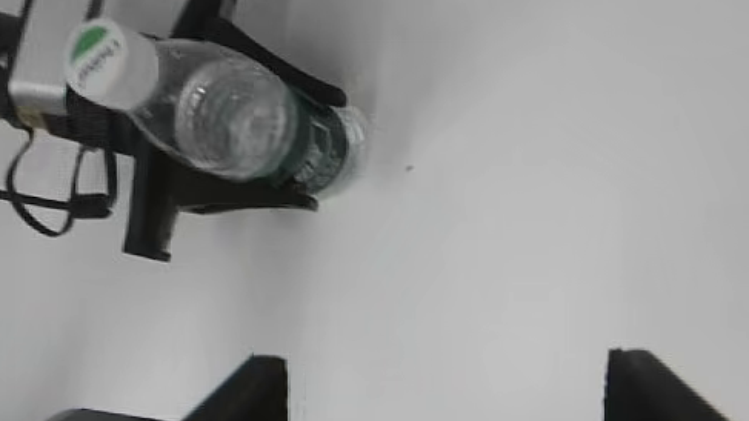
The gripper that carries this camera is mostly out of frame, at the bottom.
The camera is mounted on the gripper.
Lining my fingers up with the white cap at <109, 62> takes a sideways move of 13.0cm to the left.
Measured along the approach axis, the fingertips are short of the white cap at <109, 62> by 21.1cm.
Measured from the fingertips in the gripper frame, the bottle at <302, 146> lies 6.9cm to the left, 3.8cm down and 27.5cm forward.
